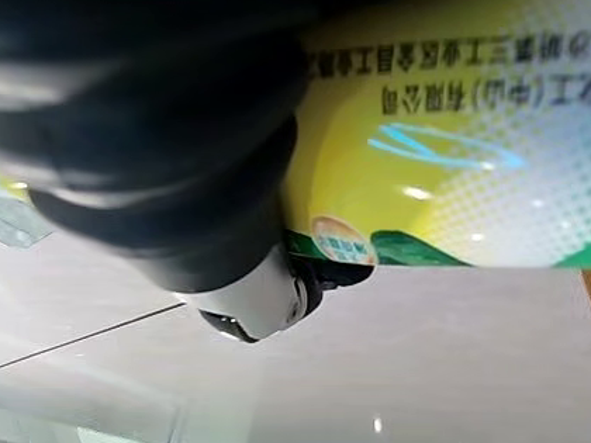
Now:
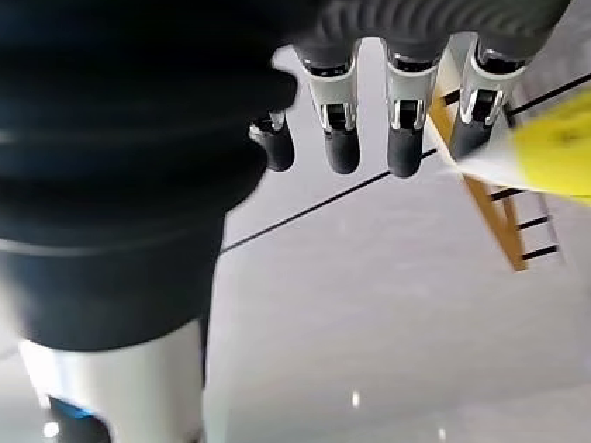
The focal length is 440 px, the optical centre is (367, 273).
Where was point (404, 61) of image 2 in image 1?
moved
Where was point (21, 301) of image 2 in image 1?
moved
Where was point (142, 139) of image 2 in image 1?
moved
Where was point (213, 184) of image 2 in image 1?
moved
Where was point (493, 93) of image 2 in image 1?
moved
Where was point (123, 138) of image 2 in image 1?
moved
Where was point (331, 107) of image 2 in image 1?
moved
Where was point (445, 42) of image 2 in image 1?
moved
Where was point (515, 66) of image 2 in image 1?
moved
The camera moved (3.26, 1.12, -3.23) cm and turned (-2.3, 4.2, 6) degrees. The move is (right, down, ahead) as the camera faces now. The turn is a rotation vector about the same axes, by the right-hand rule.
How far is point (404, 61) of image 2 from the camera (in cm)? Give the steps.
Same point in image 1: it moved, so can't triangulate
Estimated depth ≈ 13.6 cm
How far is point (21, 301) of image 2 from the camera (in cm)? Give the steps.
Same point in image 1: it moved, so can't triangulate
Estimated depth ≈ 7.4 cm
